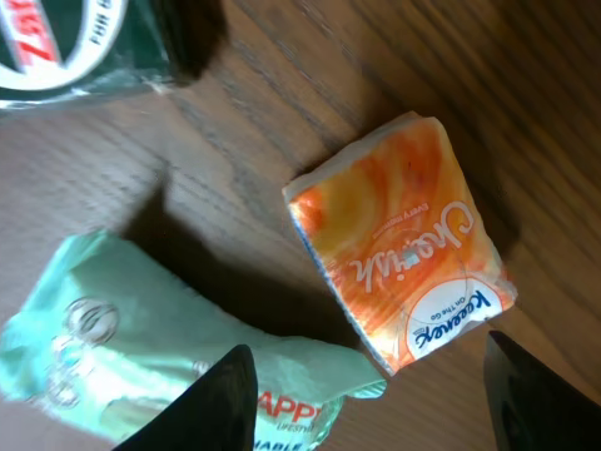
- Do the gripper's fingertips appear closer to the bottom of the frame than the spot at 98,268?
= yes
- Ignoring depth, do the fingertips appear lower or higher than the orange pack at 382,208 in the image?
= lower
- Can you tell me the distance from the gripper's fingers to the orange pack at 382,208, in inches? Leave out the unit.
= 1.9
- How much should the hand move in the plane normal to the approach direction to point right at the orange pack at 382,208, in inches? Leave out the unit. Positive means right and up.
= [0.3, 0.9]
